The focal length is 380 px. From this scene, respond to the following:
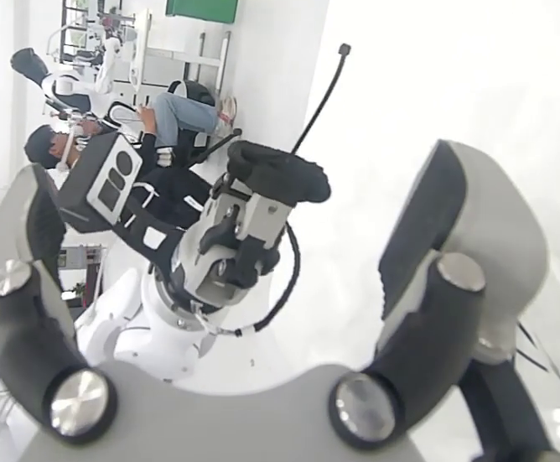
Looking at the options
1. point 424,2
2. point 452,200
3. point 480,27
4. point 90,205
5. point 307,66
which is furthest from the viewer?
point 307,66

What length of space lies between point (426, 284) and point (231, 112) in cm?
252.7

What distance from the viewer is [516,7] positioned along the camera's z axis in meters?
0.258

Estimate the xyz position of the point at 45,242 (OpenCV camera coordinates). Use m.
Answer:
(-0.060, 0.003, 0.091)

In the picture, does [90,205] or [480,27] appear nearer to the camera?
[90,205]

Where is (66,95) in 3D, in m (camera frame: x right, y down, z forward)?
(-1.492, -0.931, 2.288)

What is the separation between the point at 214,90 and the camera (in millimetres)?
2772

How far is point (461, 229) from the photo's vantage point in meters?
0.084

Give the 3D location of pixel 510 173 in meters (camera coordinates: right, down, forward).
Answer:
(0.156, -0.044, 0.279)

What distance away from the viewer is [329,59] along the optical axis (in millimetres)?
445

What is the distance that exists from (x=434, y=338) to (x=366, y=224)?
0.337 metres

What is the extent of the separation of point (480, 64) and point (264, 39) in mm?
1988

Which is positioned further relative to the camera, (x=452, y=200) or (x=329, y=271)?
(x=329, y=271)

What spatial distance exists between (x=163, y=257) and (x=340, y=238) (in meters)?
0.233

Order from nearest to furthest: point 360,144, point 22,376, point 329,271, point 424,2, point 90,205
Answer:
1. point 22,376
2. point 90,205
3. point 424,2
4. point 360,144
5. point 329,271

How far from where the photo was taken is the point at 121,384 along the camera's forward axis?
6.8 cm

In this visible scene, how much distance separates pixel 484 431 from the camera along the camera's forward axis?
0.275 ft

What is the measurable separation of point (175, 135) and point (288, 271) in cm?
204.5

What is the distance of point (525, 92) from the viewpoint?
0.263 meters

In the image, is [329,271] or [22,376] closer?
[22,376]

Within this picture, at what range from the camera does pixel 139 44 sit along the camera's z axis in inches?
97.00

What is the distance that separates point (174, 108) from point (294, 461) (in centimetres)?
252.1

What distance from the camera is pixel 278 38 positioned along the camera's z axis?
1857mm
